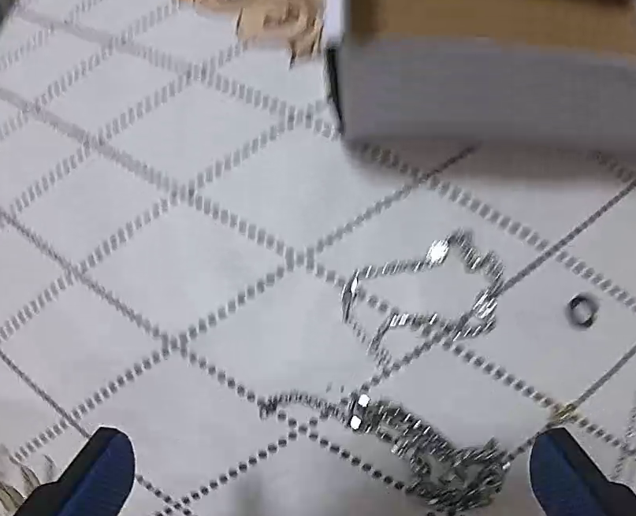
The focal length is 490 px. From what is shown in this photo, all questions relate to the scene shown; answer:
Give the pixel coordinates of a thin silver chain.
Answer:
(427, 283)

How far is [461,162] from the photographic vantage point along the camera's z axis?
0.665 ft

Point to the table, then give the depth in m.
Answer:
(136, 228), 0.209 m

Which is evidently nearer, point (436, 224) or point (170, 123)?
point (436, 224)

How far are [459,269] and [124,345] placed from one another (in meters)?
0.144

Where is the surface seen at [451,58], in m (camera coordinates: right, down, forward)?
(0.043, -0.066, 0.146)

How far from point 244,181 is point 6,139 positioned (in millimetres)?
156

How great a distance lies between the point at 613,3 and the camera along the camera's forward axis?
219mm

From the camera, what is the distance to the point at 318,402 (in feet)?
0.594

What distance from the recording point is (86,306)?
201mm

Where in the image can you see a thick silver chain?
(435, 455)

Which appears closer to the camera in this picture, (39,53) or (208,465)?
(208,465)

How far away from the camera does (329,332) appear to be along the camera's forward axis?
0.188 m

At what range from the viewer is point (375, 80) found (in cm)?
16.2

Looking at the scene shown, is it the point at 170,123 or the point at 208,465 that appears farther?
the point at 170,123

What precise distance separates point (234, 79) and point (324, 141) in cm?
5.9

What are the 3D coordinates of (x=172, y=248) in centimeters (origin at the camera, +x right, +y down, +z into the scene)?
(-6.3, -0.5, 20.4)

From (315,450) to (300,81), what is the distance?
16.5 centimetres

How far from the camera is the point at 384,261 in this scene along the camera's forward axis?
0.636ft

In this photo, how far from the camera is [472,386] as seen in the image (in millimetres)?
177

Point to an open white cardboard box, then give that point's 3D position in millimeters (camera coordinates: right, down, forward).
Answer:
(515,70), at (67, -65, 148)
